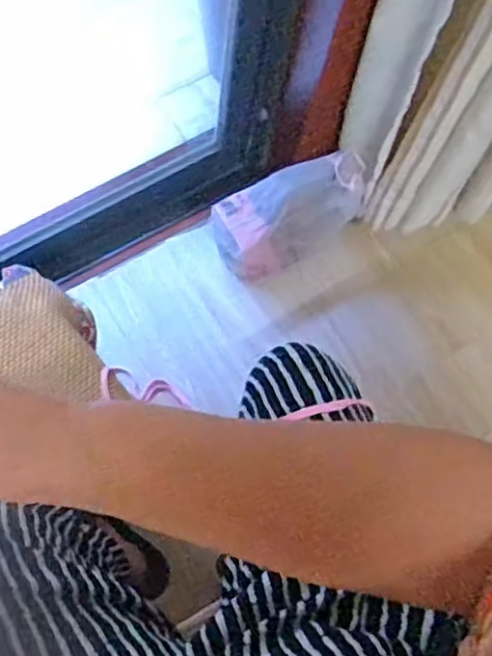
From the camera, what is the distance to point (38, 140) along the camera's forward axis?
73.18 inches

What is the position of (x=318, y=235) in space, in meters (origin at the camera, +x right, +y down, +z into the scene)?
(0.108, -0.144, 1.091)

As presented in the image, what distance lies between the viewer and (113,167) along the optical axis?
6.060 ft

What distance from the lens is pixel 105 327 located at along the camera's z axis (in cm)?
111.3

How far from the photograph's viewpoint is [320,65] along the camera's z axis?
0.975 meters

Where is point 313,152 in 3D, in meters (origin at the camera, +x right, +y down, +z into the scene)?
(0.099, -0.276, 1.099)

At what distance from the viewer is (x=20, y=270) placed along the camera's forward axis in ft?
2.912

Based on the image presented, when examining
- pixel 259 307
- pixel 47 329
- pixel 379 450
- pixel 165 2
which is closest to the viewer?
pixel 379 450

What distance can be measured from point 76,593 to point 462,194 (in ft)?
2.767

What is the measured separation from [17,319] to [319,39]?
0.558m

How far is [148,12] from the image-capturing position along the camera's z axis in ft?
5.459

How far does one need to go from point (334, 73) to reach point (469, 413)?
552 millimetres

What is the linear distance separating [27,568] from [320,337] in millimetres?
694

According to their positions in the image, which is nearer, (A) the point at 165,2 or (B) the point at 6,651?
(B) the point at 6,651

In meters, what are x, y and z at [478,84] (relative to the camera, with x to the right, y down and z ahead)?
(0.282, -0.301, 0.895)

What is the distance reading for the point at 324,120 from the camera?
3.432 ft

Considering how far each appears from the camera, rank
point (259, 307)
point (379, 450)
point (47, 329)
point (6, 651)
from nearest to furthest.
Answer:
point (379, 450)
point (6, 651)
point (47, 329)
point (259, 307)

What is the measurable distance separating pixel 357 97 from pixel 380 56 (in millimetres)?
80

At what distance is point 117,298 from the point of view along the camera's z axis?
3.674 feet

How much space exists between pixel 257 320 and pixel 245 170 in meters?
0.265

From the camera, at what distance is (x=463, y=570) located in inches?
11.28

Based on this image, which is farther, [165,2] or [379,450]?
[165,2]
